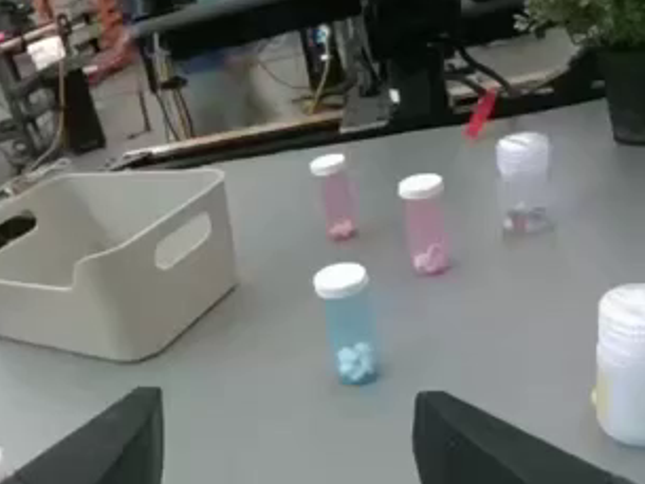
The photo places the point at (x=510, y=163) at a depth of 19.3 inches.
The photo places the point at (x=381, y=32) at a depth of 28.8 inches.
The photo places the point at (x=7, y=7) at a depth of 146.4 inches.
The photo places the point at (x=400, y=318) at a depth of 17.5 inches.
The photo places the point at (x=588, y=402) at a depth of 13.9 inches.
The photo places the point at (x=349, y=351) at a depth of 15.4 inches.
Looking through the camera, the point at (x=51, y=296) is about 17.0 inches away.
